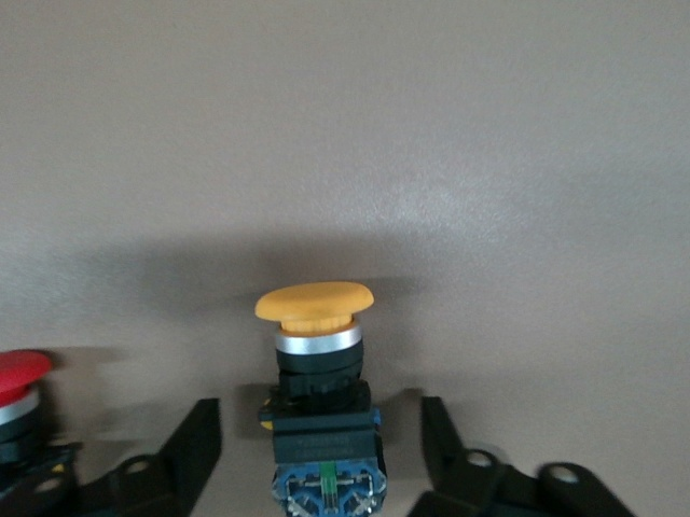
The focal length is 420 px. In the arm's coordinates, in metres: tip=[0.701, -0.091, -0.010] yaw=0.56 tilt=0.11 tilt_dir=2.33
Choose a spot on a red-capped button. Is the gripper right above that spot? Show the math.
Red-capped button: pixel (23, 366)
Spot straight below the gripper: (320, 411)
Error right in the picture ≈ -0.105 m
Error up in the picture ≈ 0.023 m
Picture right, in the arm's axes = (cos(yaw), sin(yaw)) = (cos(0.56), sin(0.56)) = (0.847, 0.531)
Picture up, in the arm's axes = (-sin(yaw), cos(yaw)) = (-0.531, 0.847)
Move = error right × picture right + error up × picture up = -0.105 × (0.847, 0.531) + 0.023 × (-0.531, 0.847) = (-0.101, -0.036) m
Target = tip + move = (0.701, -0.091) + (-0.101, -0.036) = (0.600, -0.127) m
Length of the move = √((-0.101)² + (-0.036)²) = 0.107 m
Lined up (within 0.02 m)? 0.107 ≥ 0.02, so no
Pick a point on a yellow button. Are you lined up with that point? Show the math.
Yellow button: pixel (307, 309)
Spot straight below the gripper: (320, 411)
Error right in the picture ≈ -0.002 m
Error up in the picture ≈ 0.045 m
Picture right, in the arm's axes = (cos(yaw), sin(yaw)) = (cos(0.56), sin(0.56)) = (0.847, 0.531)
Picture up, in the arm's axes = (-sin(yaw), cos(yaw)) = (-0.531, 0.847)
Move = error right × picture right + error up × picture up = -0.002 × (0.847, 0.531) + 0.045 × (-0.531, 0.847) = (-0.026, 0.037) m
Target = tip + move = (0.701, -0.091) + (-0.026, 0.037) = (0.675, -0.054) m
Length of the move = √((-0.026)² + 0.037²) = 0.045 m
Lined up (within 0.02 m)? 0.045 ≥ 0.02, so no
